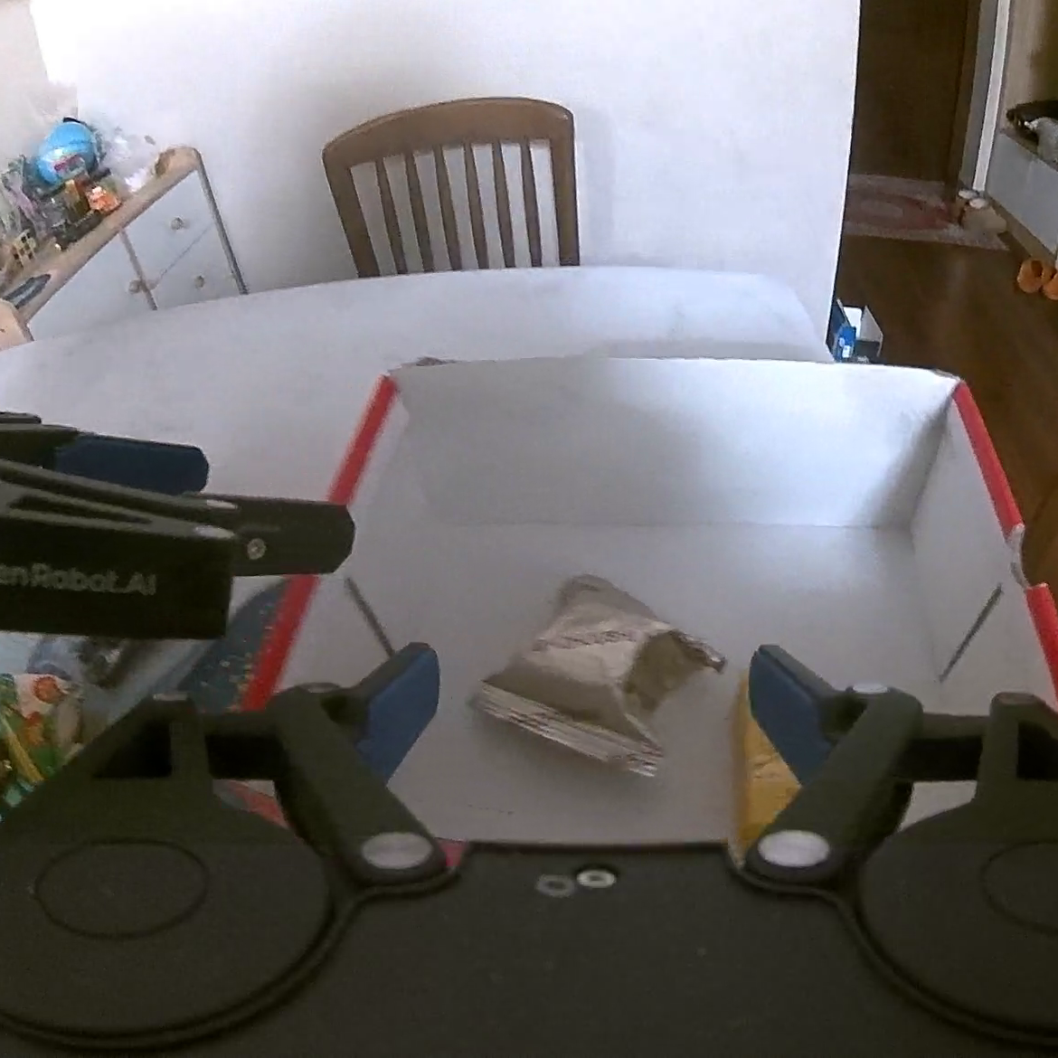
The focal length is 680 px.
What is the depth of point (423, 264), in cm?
122.2
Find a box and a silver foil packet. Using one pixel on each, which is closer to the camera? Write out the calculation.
Box: at (836, 513), depth ≈ 35.7 cm
Silver foil packet: at (590, 680), depth ≈ 26.6 cm
Compare the depths: 26.6 < 35.7
Closer: silver foil packet
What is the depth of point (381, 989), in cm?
3.9
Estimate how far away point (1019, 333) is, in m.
1.81
